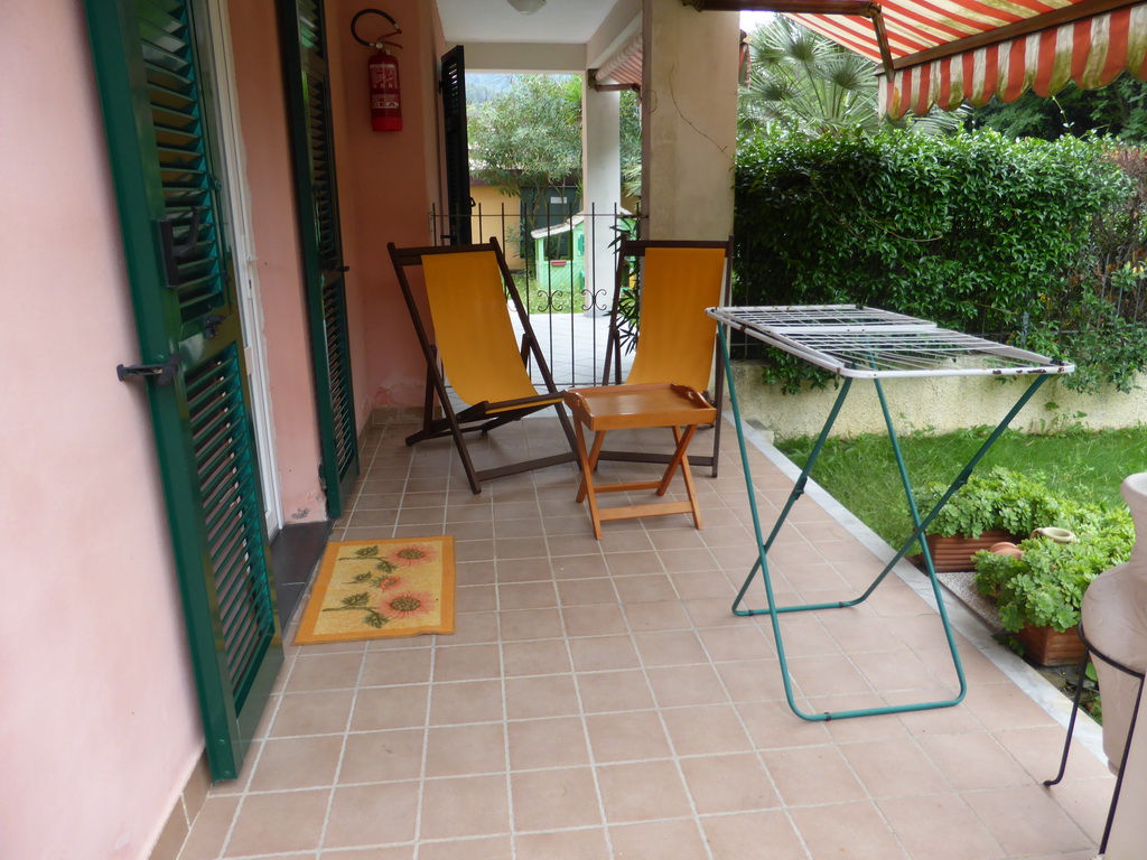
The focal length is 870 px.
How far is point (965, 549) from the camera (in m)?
3.469
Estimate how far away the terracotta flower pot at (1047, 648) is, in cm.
272.5
